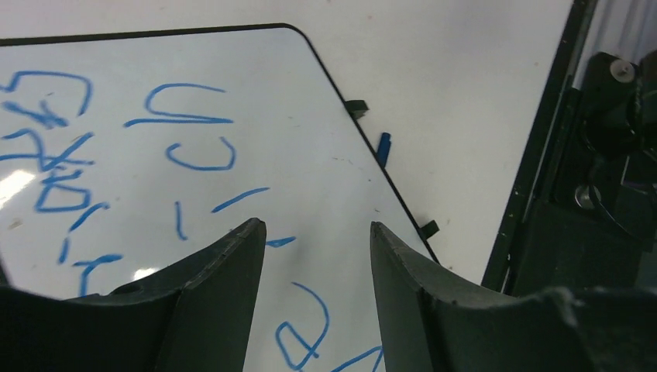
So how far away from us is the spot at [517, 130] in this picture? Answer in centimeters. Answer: 39.3
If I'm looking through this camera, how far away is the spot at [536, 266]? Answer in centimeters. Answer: 37.0
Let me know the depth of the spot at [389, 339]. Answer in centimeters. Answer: 9.9
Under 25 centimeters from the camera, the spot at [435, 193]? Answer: No
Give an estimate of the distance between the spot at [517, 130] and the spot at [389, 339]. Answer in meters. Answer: 0.377
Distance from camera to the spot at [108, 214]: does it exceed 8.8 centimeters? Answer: Yes
